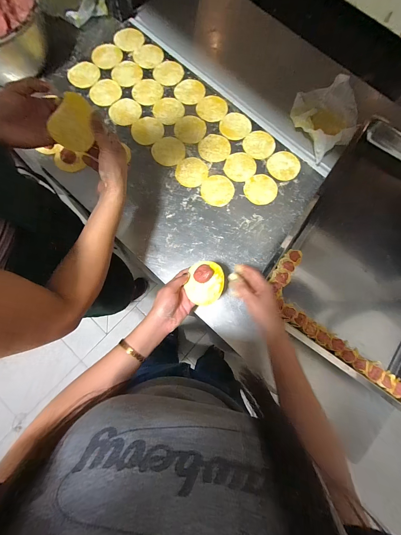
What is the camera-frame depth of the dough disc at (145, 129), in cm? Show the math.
Opposite edges: (130, 131), (164, 131)
Physical span parallel to the image plane ≈ 8.9 cm
Span in pixels = 164 − 130 = 34 px
Focal length ≈ 230 px
Distance = focal length × physical span / span in pixels = 230 × 8.9 / 34 = 60.2 cm
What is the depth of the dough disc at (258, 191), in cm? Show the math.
Opposite edges: (243, 189), (278, 189)
Physical span parallel to the image plane ≈ 8.9 cm
Span in pixels = 278 − 243 = 35 px
Distance = focal length × physical span / span in pixels = 230 × 8.9 / 35 = 58.5 cm
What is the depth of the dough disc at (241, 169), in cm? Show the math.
Opposite edges: (223, 167), (256, 167)
Physical span parallel to the image plane ≈ 8.7 cm
Span in pixels = 256 − 223 = 33 px
Distance = focal length × physical span / span in pixels = 230 × 8.7 / 33 = 60.6 cm
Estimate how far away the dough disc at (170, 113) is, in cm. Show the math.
Opposite edges: (158, 100), (177, 120)
Physical span parallel to the image plane ≈ 7.6 cm
Span in pixels = √((177 − 158)² + (120 − 100)²) = 28 px
Distance = focal length × physical span / span in pixels = 230 × 7.6 / 28 = 62.4 cm
